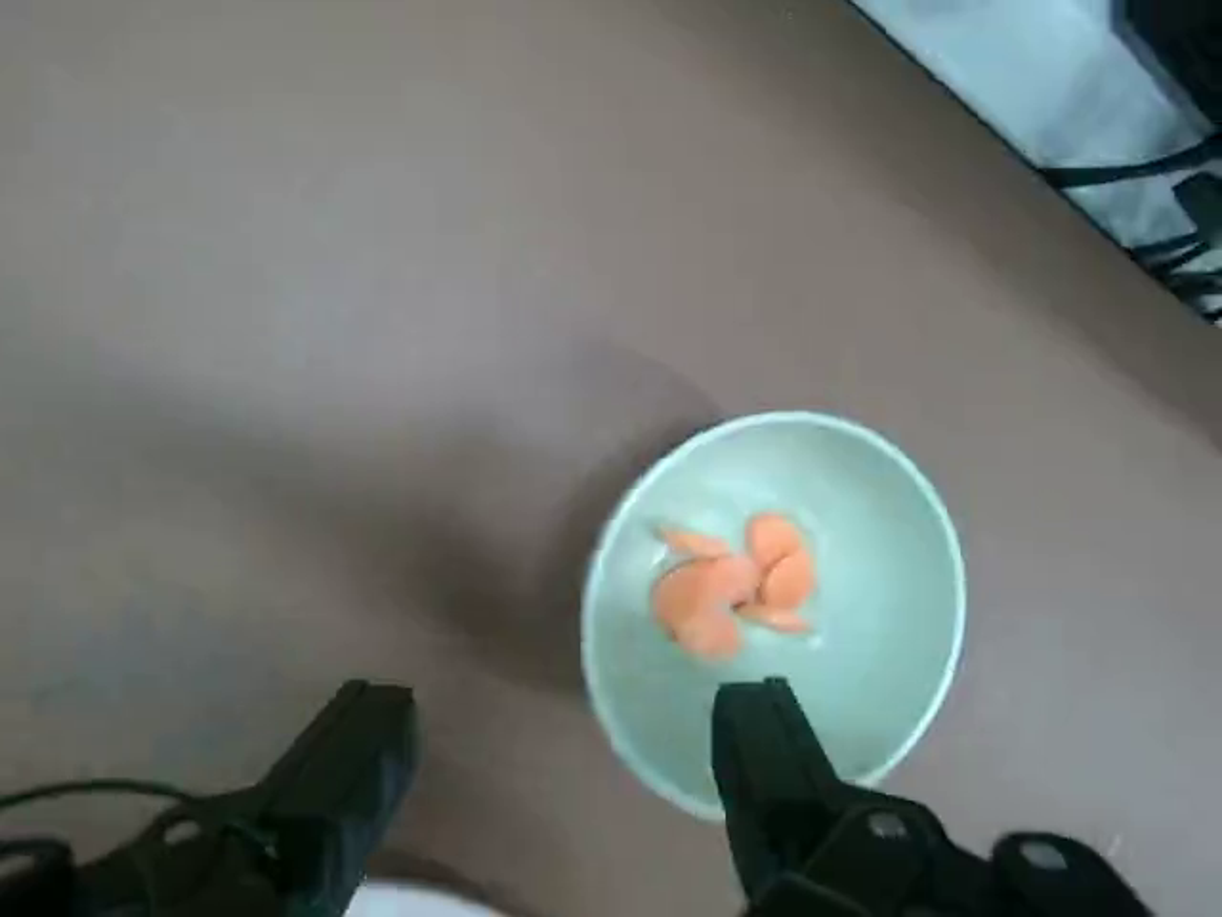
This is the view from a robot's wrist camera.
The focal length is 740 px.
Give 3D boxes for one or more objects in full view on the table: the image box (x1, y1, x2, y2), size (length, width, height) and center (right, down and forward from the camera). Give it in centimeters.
light green bowl: [582, 413, 966, 820], [11.0, 10.9, 5.8], [4.4, 4.1, 23.7] cm

